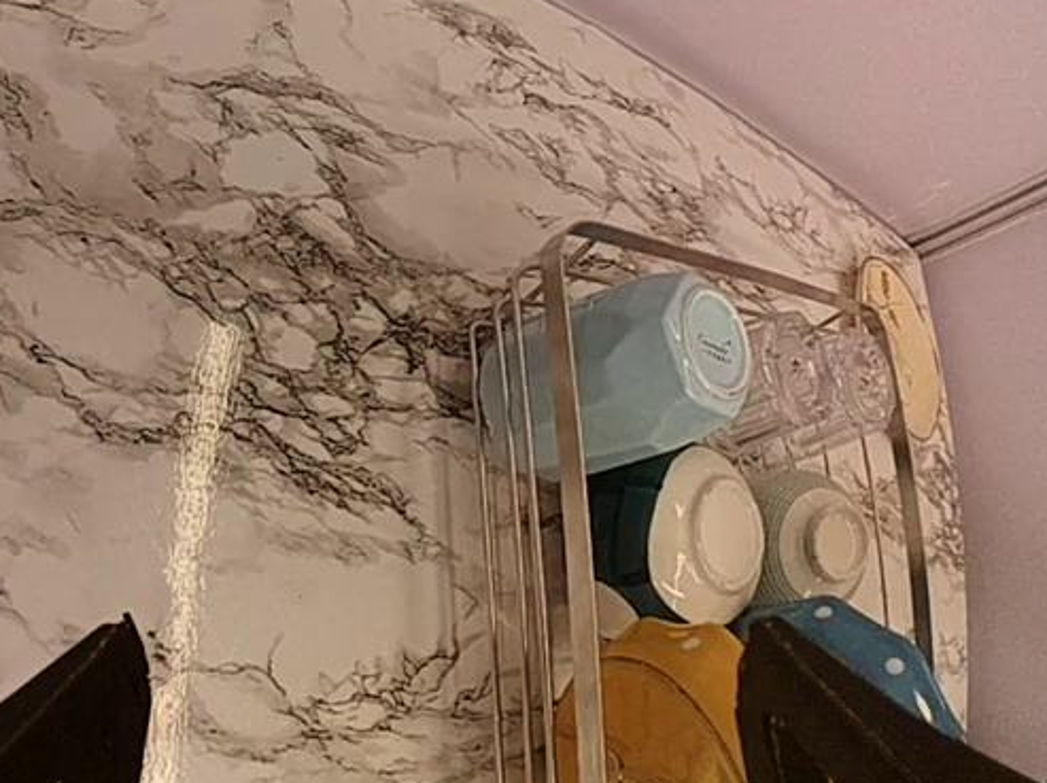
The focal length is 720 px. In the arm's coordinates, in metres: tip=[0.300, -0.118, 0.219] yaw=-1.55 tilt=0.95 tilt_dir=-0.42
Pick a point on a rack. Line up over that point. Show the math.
Rack: pixel (559, 414)
Where the gripper would land: (177, 606)
Error right in the picture ~ 0.125 m
Error up in the picture ~ 0.077 m
Picture right, in the arm's axes = (cos(yaw), sin(yaw)) = (cos(-1.55), sin(-1.55)) = (0.021, -1.000)
Picture up, in the arm's axes = (-sin(yaw), cos(yaw)) = (1.000, 0.021)
Move = error right * picture right + error up * picture up = 0.125 * (0.021, -1.000) + 0.077 * (1.000, 0.021) = (0.080, -0.123) m
Target = tip + move = (0.300, -0.118) + (0.080, -0.123) = (0.380, -0.241) m
Distance to move = sqrt(0.080**2 + (-0.123)**2) = 0.147 m
Lined up already (within 0.02 m)? 0.147 >= 0.02, so no
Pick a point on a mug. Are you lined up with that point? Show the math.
Mug: pixel (623, 370)
Where the gripper would land: (177, 606)
Error right in the picture ~ 0.145 m
Error up in the picture ~ 0.093 m
Picture right, in the arm's axes = (cos(yaw), sin(yaw)) = (cos(-1.55), sin(-1.55)) = (0.021, -1.000)
Picture up, in the arm's axes = (-sin(yaw), cos(yaw)) = (1.000, 0.021)
Move = error right * picture right + error up * picture up = 0.145 * (0.021, -1.000) + 0.093 * (1.000, 0.021) = (0.096, -0.143) m
Target = tip + move = (0.300, -0.118) + (0.096, -0.143) = (0.396, -0.261) m
Distance to move = sqrt(0.096**2 + (-0.143)**2) = 0.172 m
Lined up (within 0.02 m)? 0.172 >= 0.02, so no
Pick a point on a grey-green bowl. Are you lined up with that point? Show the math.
Grey-green bowl: pixel (814, 540)
Where the gripper would land: (177, 606)
Error right in the picture ~ 0.329 m
Error up in the picture ~ 0.021 m
Picture right, in the arm's axes = (cos(yaw), sin(yaw)) = (cos(-1.55), sin(-1.55)) = (0.021, -1.000)
Picture up, in the arm's axes = (-sin(yaw), cos(yaw)) = (1.000, 0.021)
Move = error right * picture right + error up * picture up = 0.329 * (0.021, -1.000) + 0.021 * (1.000, 0.021) = (0.028, -0.329) m
Target = tip + move = (0.300, -0.118) + (0.028, -0.329) = (0.328, -0.447) m
Distance to move = sqrt(0.028**2 + (-0.329)**2) = 0.330 m
Lined up (within 0.02 m)? 0.330 >= 0.02, so no
